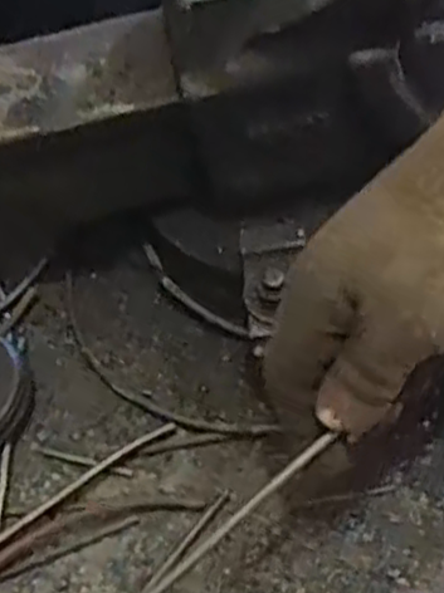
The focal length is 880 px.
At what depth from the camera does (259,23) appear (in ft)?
1.218

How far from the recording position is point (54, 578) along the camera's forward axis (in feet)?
1.463

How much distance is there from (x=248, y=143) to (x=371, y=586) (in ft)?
0.721

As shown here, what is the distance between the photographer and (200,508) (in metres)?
0.449

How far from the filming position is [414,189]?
1.057 ft

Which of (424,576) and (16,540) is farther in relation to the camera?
(16,540)

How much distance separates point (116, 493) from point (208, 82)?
21.3 cm

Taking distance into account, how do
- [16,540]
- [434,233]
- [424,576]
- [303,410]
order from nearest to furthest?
[434,233]
[303,410]
[424,576]
[16,540]

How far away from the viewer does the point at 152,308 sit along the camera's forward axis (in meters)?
0.513

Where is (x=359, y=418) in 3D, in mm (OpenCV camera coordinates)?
(54, 49, 344)

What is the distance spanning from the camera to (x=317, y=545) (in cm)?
42.6

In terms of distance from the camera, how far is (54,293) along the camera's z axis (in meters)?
0.531

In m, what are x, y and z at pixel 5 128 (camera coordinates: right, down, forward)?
(-0.099, -0.077, 0.424)

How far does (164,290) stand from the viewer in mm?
508

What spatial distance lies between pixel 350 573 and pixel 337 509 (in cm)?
3.3

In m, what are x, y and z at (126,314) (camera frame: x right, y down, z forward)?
(-0.055, 0.011, 0.517)

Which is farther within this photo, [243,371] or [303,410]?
[243,371]

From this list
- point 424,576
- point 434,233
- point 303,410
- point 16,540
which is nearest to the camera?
point 434,233

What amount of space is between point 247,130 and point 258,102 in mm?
19

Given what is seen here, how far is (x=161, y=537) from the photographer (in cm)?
44.6

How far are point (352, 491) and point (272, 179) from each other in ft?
0.534

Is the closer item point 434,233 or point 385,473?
point 434,233

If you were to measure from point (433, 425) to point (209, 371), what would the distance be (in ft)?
0.415
